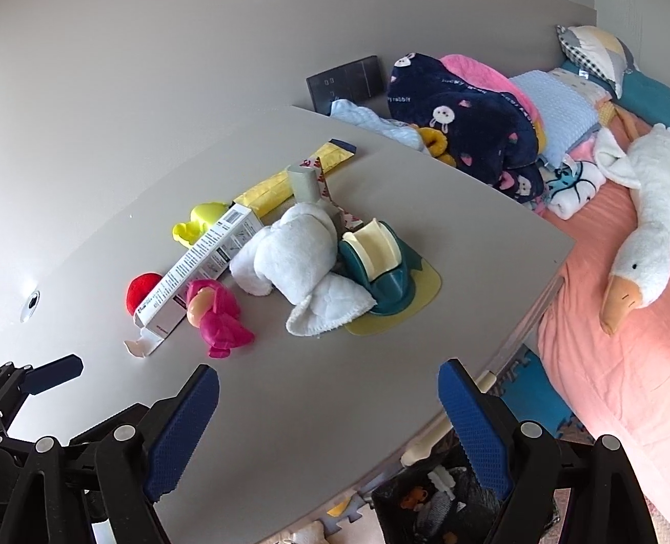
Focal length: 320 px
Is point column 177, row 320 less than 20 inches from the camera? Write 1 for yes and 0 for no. 1
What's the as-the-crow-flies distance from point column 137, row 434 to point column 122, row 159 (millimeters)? 473 millimeters
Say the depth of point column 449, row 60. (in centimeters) 47.0 centimeters
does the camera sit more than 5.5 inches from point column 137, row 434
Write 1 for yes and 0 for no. 0
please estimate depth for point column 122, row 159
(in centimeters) 38.3 centimeters
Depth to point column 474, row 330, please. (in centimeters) 20.0 centimeters
